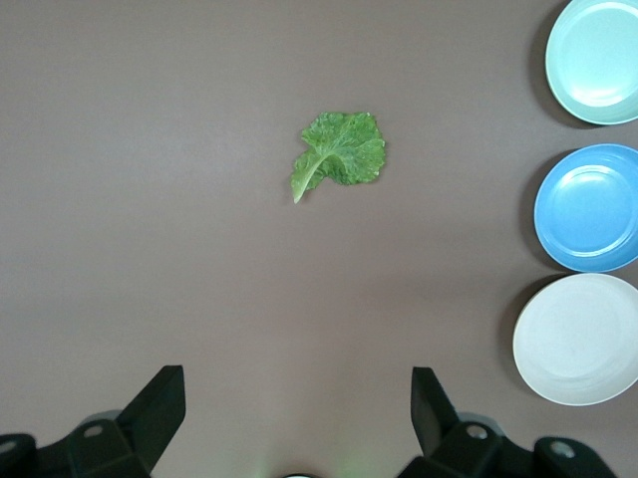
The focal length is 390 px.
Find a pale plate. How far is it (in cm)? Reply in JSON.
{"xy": [576, 328], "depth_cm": 63.5}
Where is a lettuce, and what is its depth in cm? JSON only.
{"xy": [346, 144], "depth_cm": 59.0}
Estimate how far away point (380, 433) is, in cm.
68.0
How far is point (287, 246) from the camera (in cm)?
63.1
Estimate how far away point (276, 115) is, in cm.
59.9
